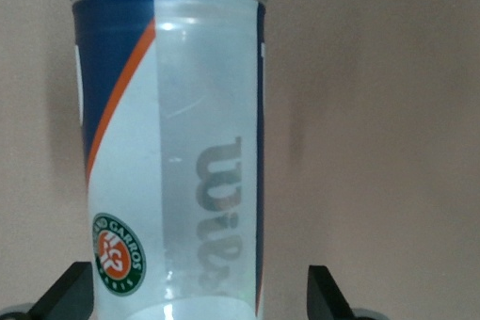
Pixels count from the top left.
In the wrist view, the vertical jog that puts the tool tip in line with the can is 0.058 metres up.
Seen from the wrist camera, the can is offset from the fingertips by 0.007 metres to the left.
